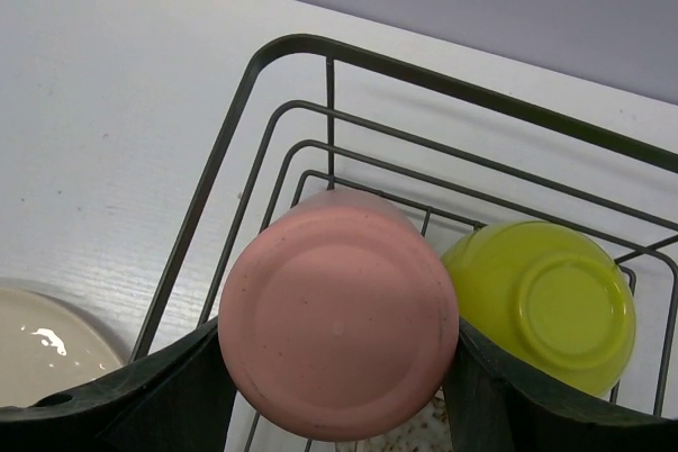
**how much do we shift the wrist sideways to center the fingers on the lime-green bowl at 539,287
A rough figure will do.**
right: 9 cm

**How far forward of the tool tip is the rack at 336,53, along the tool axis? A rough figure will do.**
9 cm

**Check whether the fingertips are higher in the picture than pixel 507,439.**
yes

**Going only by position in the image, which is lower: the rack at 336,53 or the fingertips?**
the fingertips

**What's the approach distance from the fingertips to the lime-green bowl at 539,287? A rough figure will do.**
4 cm

